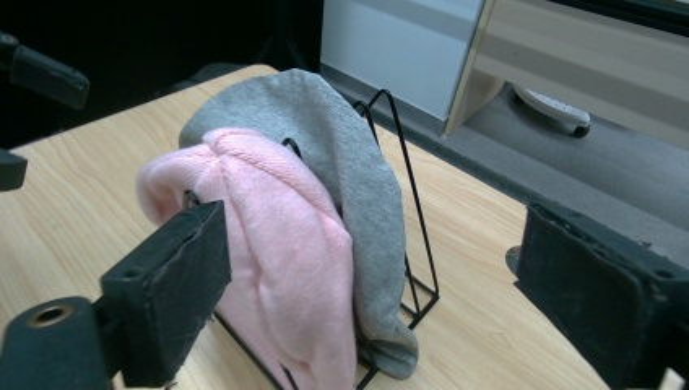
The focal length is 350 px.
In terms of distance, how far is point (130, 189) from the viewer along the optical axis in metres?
0.409

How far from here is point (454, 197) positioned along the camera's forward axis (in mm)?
438

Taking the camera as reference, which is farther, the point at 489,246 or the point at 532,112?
the point at 532,112

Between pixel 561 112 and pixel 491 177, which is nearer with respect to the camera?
pixel 491 177

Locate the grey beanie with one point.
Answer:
(342,171)

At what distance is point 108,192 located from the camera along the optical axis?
0.403 m

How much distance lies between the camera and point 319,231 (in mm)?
180

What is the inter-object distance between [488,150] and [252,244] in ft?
4.915

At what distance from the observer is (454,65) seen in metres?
1.357

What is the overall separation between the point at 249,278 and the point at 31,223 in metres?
0.335

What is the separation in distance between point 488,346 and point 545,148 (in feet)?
4.813

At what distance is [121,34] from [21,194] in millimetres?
998

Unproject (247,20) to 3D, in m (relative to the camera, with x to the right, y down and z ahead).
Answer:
(-0.405, -0.737, 1.484)

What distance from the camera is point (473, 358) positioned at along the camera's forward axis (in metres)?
0.300

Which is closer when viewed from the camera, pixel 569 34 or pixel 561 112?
pixel 569 34

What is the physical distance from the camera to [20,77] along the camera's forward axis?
0.225 meters

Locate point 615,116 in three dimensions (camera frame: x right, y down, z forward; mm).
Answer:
(862, -250, 1113)

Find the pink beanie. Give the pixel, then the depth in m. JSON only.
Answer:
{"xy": [277, 244], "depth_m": 0.167}

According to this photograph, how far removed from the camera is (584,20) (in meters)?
1.045

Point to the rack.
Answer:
(407, 187)
